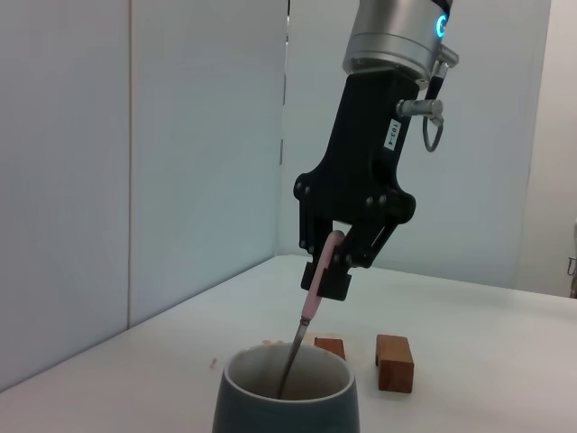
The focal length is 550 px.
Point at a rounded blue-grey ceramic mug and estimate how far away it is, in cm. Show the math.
Position in the image: (286, 402)
Endpoints: (219, 387), (356, 387)
Span in the image = 356 - 219 = 137 px
Actual span ≈ 7.9 cm
Distance = focal length * actual span / span in the image = 550 * 7.9 / 137 = 31.7 cm
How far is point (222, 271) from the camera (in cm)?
81.9
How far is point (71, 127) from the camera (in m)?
0.510
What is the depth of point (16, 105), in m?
0.452
